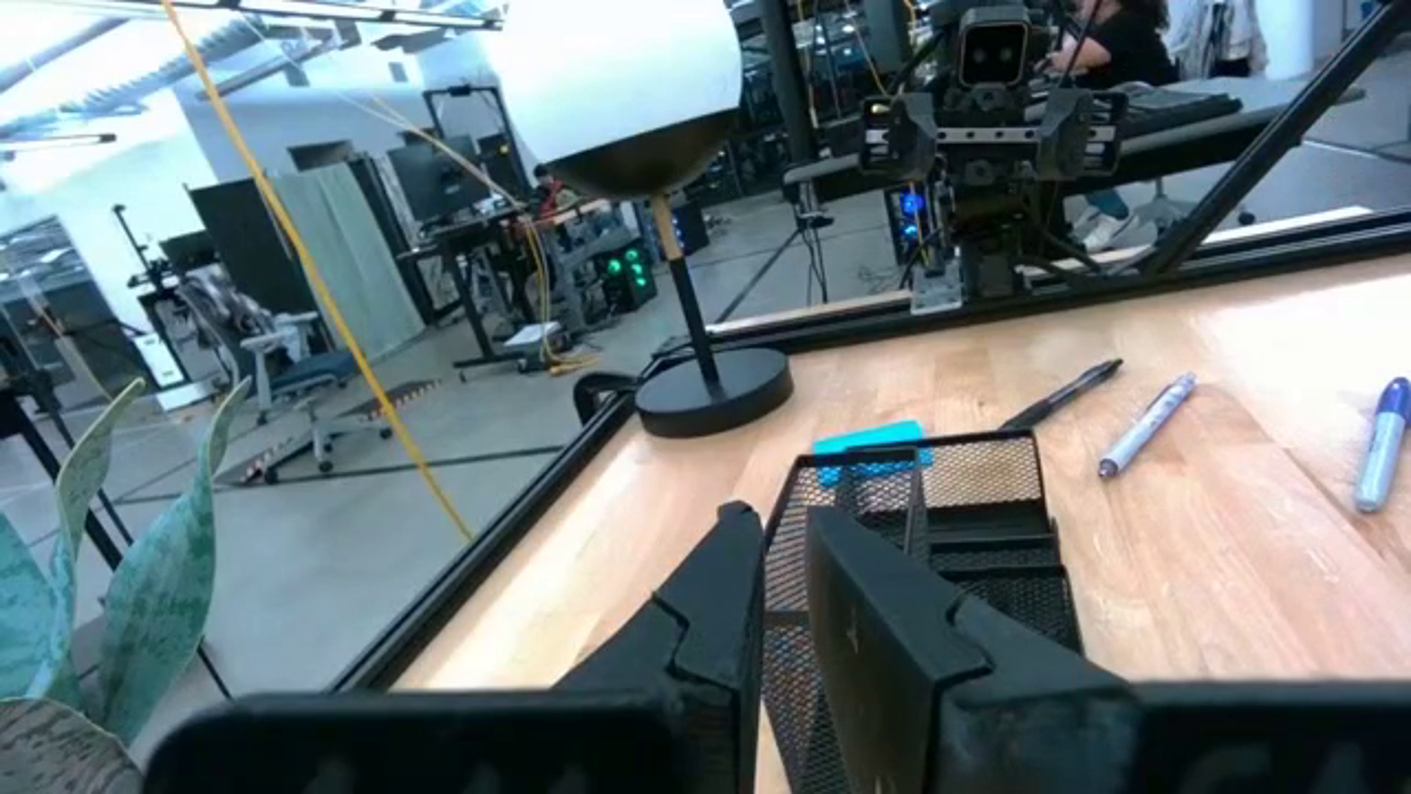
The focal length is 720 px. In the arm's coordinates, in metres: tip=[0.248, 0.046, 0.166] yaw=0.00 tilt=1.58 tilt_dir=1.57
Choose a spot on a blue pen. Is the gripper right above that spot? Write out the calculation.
Blue pen: pixel (1374, 486)
Going straight down, the gripper lands: below the picture
Error right in the picture ≈ 0.272 m
Error up in the picture ≈ 0.209 m
Picture right, in the arm's axes = (cos(yaw), sin(yaw)) = (cos(0.00), sin(0.00)) = (1.000, 0.000)
Picture up, in the arm's axes = (-sin(yaw), cos(yaw)) = (0.000, 1.000)
Move = error right × picture right + error up × picture up = 0.272 × (1.000, 0.000) + 0.209 × (0.000, 1.000) = (0.272, 0.209) m
New position = tip + move = (0.248, 0.046) + (0.272, 0.209) = (0.520, 0.255) m
Length of the move = √(0.272² + 0.209²) = 0.343 m
Lined up (within 0.02 m)? 0.343 ≥ 0.02, so no
